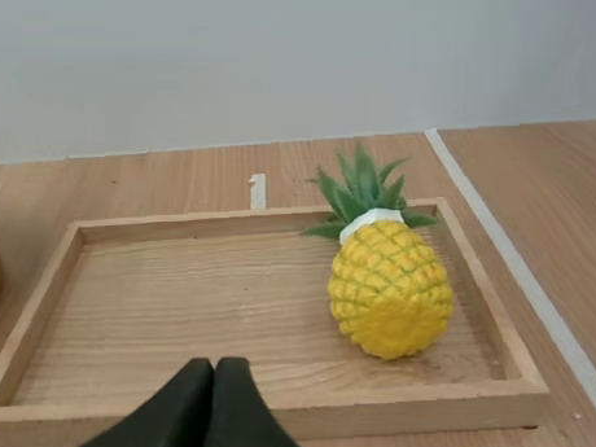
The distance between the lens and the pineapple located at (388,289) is 23 cm.
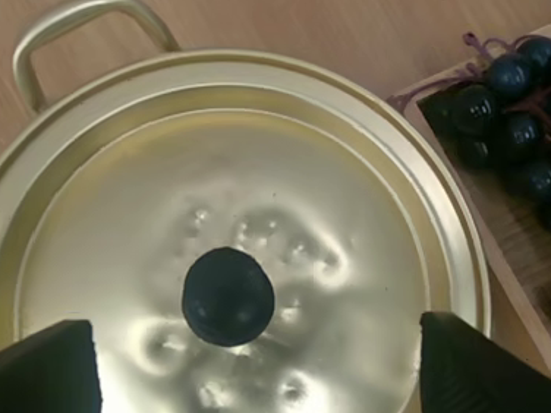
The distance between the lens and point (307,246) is 19 cm.
